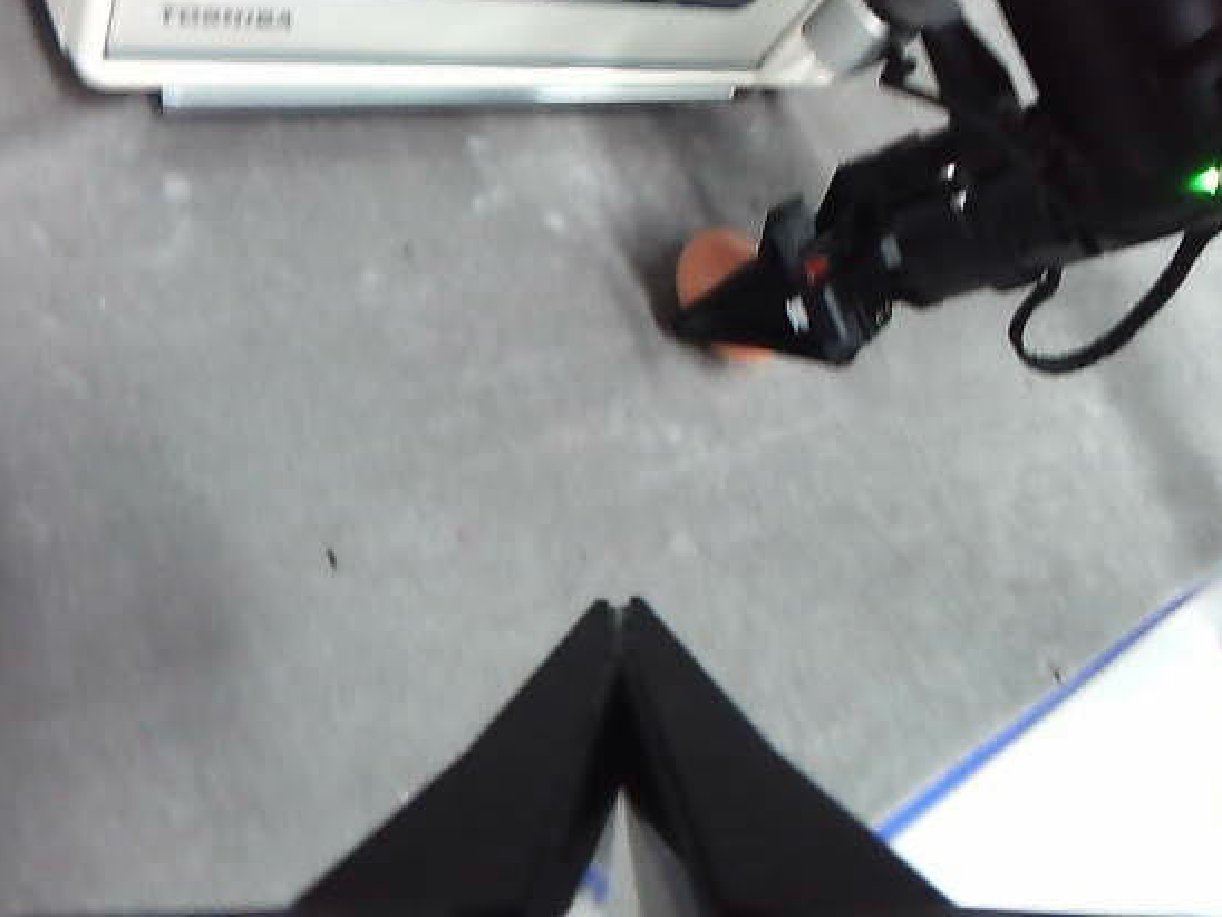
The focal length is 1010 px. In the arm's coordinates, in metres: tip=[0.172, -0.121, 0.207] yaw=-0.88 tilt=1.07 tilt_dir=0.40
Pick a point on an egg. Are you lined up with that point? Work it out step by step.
Egg: at (710, 257)
Spot straight below the gripper: (283, 898)
Error right in the image ≈ 0.126 m
Error up in the image ≈ 0.253 m
Image right, in the arm's axes = (cos(yaw), sin(yaw)) = (cos(-0.88), sin(-0.88)) = (0.637, -0.771)
Image up, in the arm's axes = (-sin(yaw), cos(yaw)) = (0.771, 0.637)
Move = error right × image right + error up × image up = 0.126 × (0.637, -0.771) + 0.253 × (0.771, 0.637) = (0.275, 0.064) m
Goal = tip + move = (0.172, -0.121) + (0.275, 0.064) = (0.447, -0.057) m
Length of the move = √(0.275² + 0.064²) = 0.282 m
Lined up (within 0.02 m)? 0.282 ≥ 0.02, so no
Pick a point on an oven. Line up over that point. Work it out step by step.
Oven: at (451, 47)
Spot straight below the gripper: (283, 898)
Error right in the image ≈ -0.005 m, after correcting for the viewing angle (in raw pixels, the point is right of the landing spot)
Error up in the image ≈ 0.277 m
Image right, in the arm's axes = (cos(yaw), sin(yaw)) = (cos(-0.88), sin(-0.88)) = (0.637, -0.771)
Image up, in the arm's axes = (-sin(yaw), cos(yaw)) = (0.771, 0.637)
Move = error right × image right + error up × image up = -0.005 × (0.637, -0.771) + 0.277 × (0.771, 0.637) = (0.210, 0.180) m
Goal = tip + move = (0.172, -0.121) + (0.210, 0.180) = (0.382, 0.059) m
Length of the move = √(0.210² + 0.180²) = 0.277 m
Lined up already (within 0.02 m)? 0.277 ≥ 0.02, so no
